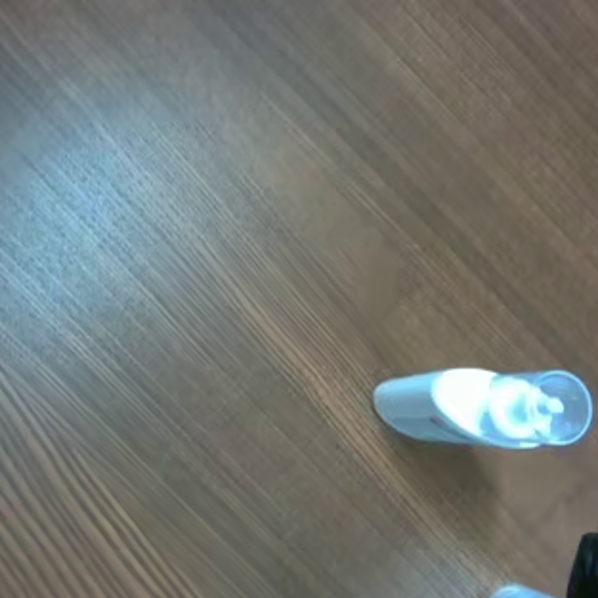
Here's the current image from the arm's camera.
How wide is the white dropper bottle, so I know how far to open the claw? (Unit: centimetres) 3.3 cm
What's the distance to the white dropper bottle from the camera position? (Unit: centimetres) 28.2 cm
